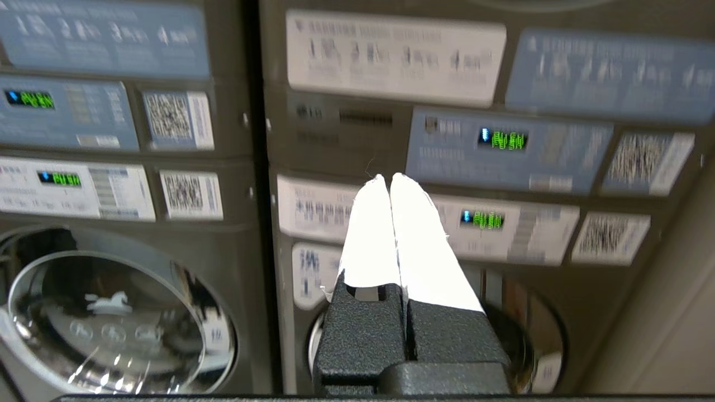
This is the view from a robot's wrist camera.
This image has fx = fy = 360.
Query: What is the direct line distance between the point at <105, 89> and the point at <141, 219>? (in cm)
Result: 22.8
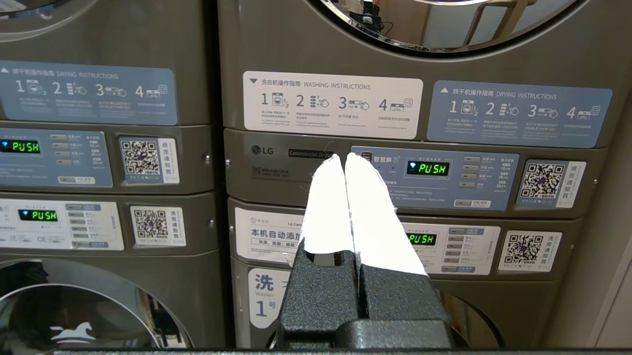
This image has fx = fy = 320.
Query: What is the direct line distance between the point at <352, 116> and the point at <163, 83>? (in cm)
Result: 31.9
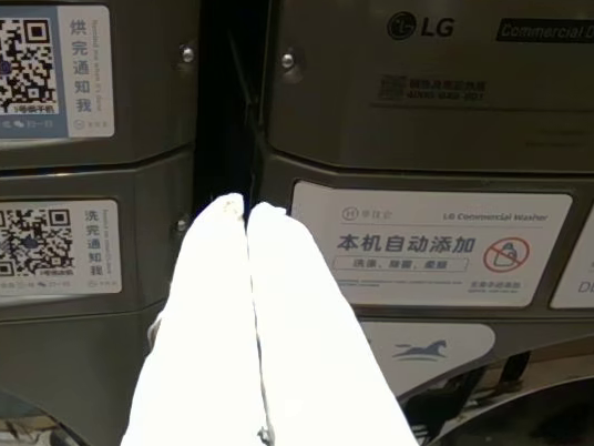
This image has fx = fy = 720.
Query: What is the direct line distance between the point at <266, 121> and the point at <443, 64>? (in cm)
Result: 11.8
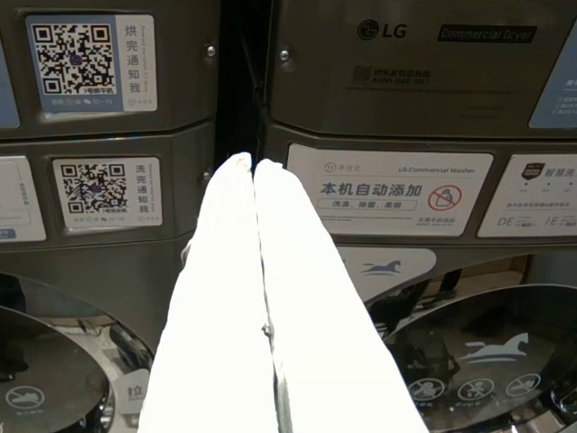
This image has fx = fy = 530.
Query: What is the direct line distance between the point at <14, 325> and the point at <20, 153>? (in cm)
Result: 27.7
